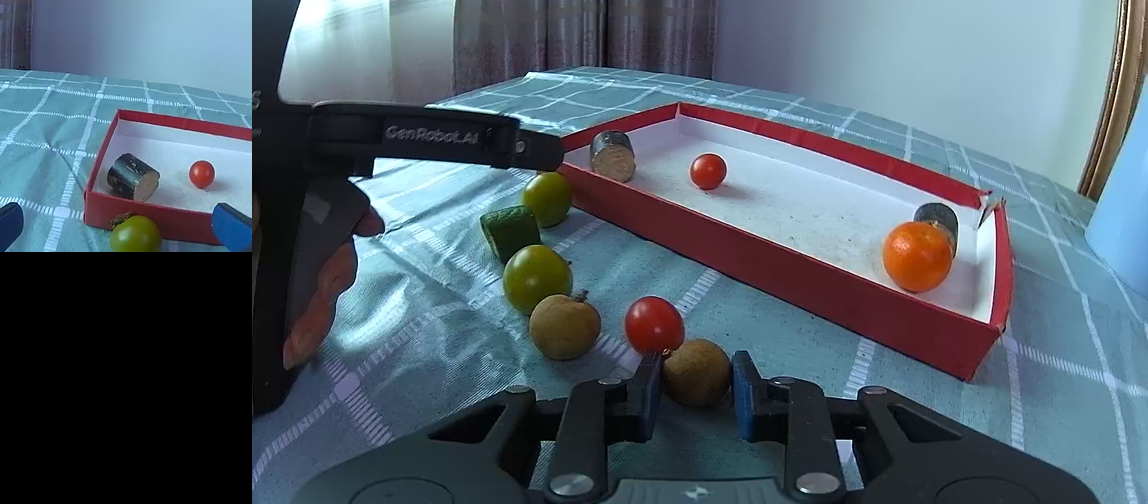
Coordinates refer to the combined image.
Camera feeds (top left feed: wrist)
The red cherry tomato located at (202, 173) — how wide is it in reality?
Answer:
Around 0.027 m
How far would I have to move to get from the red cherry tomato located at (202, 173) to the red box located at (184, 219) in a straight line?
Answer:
Around 0.086 m
